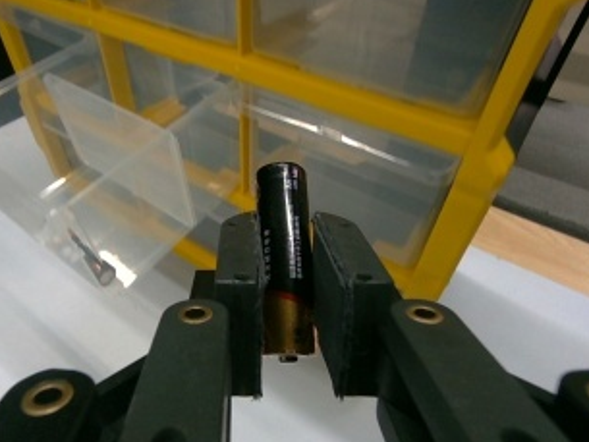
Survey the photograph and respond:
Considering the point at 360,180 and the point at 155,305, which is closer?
the point at 360,180

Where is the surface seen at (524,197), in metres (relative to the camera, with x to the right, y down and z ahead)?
(0.757, -0.077, 1.476)

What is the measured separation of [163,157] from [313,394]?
208 millimetres

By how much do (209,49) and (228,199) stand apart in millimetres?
102

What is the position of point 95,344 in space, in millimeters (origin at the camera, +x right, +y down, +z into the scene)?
(-162, 101, 326)

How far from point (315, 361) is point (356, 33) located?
0.791ft

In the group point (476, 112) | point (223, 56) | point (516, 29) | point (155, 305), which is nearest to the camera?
point (516, 29)

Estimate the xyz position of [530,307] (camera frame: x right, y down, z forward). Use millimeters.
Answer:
(201, 75, 383)

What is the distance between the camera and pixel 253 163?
0.266 meters

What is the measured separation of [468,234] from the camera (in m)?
0.204

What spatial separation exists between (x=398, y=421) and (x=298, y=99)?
6.72 inches

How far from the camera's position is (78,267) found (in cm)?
21.8

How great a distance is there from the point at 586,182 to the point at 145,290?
1637 millimetres

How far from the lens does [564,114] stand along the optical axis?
187.7 centimetres

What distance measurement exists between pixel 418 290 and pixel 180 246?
8.61 inches

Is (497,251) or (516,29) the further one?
(497,251)

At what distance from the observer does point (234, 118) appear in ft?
0.805

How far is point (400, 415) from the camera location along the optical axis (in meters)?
0.071

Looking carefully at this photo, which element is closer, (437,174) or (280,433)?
(437,174)

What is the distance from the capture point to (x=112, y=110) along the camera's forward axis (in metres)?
0.227

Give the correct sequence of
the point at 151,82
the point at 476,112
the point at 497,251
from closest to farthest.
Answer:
the point at 476,112, the point at 151,82, the point at 497,251

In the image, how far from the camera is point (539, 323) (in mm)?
373

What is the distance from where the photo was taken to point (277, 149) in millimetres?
248
